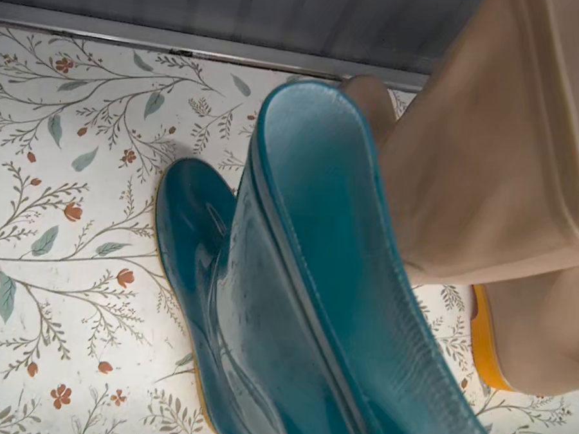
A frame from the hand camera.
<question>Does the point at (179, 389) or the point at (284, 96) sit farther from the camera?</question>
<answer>the point at (179, 389)</answer>
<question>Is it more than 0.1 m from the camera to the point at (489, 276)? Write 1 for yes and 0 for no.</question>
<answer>1</answer>
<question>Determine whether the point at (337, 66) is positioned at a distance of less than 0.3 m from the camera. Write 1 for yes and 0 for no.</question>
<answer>0</answer>
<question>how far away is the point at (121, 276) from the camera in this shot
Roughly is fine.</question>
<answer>around 0.37 m</answer>
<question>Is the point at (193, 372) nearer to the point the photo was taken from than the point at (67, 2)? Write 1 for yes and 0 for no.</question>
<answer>1</answer>
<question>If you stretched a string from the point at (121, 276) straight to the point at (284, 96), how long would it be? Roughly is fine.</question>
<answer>around 0.27 m</answer>
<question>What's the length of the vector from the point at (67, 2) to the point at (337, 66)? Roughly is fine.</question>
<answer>around 0.31 m</answer>
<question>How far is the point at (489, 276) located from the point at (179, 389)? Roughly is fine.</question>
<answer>around 0.25 m</answer>
